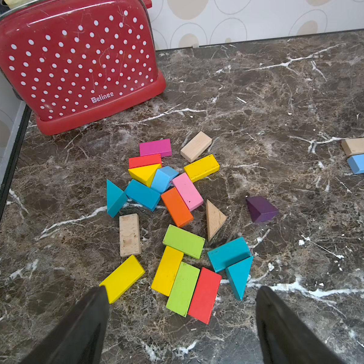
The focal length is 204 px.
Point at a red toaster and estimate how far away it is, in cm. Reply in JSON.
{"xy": [79, 63], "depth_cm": 33.6}
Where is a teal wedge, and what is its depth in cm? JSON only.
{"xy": [239, 274], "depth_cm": 27.6}
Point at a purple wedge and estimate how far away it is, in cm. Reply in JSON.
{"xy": [260, 207], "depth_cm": 31.4}
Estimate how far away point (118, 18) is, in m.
0.315
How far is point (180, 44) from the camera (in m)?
0.569
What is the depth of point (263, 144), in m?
0.400
